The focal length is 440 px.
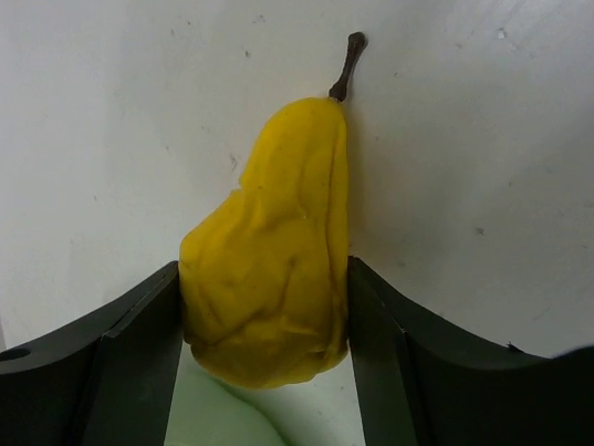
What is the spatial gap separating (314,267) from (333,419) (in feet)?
0.427

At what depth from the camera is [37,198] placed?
12.37 inches

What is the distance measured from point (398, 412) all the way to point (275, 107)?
10.7 centimetres

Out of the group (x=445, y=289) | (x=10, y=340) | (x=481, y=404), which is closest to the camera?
(x=481, y=404)

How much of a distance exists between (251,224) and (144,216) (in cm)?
13.2

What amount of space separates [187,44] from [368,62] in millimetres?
75

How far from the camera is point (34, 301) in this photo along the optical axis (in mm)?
443

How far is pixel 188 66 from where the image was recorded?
166 mm

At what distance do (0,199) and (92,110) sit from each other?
214 millimetres

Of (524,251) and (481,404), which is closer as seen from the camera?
(481,404)

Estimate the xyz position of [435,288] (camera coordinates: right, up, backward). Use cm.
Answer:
(4.7, -2.2, -15.0)

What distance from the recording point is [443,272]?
145 mm

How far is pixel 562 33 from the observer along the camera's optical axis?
0.323ft

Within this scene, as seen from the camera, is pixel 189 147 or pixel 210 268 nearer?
pixel 210 268

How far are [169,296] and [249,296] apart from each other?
0.022m

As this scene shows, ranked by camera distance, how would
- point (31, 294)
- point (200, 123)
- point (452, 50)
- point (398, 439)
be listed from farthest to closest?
point (31, 294) > point (200, 123) > point (452, 50) > point (398, 439)

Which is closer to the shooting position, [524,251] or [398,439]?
[398,439]

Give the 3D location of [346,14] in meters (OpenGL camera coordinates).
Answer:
(0.014, 0.060, -0.123)

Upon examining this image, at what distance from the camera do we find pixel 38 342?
8.1 cm

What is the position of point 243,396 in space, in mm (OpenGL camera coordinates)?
(-32, -102, -257)

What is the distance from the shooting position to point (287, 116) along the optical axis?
131 mm

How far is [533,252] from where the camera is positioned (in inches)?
4.94

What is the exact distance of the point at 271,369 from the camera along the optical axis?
0.126 meters
